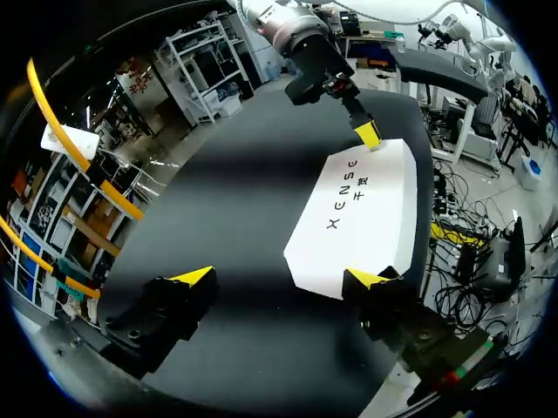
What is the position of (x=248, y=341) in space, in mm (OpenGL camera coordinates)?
(-44, -193, -203)

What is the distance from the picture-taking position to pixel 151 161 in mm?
2980

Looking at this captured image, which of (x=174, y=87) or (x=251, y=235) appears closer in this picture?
(x=251, y=235)

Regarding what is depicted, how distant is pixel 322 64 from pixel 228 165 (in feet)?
1.117

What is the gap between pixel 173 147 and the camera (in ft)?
9.289

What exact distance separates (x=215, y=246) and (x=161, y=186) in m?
2.332

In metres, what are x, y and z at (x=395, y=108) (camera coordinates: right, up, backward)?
(0.345, 0.289, -0.419)

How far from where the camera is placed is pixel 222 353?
19.6cm

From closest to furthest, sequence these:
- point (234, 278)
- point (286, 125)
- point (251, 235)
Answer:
point (234, 278) < point (251, 235) < point (286, 125)

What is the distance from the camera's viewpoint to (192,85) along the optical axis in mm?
2206

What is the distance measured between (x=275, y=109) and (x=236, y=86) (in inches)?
119.05

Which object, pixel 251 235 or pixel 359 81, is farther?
pixel 359 81

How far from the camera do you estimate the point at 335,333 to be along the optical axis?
0.605ft

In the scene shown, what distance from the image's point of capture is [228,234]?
0.326m

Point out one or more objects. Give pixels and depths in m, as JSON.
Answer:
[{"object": "box", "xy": [357, 213], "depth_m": 0.188}]

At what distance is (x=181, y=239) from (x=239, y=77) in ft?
12.081

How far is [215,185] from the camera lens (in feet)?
1.400

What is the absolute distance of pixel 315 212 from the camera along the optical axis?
244 millimetres
